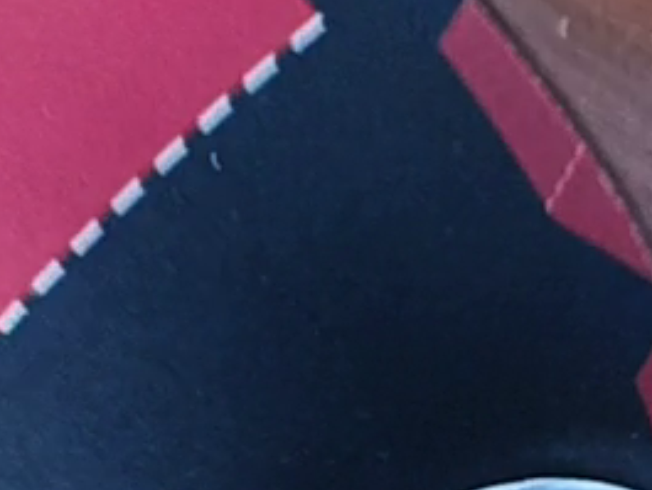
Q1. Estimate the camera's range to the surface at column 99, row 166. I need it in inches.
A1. Estimated at 4.1 inches.

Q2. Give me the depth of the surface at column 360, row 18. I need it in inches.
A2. 4.0 inches or so.

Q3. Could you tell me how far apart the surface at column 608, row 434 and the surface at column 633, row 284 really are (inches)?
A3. 0.8 inches

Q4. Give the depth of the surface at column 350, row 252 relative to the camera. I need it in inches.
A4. 4.0 inches.

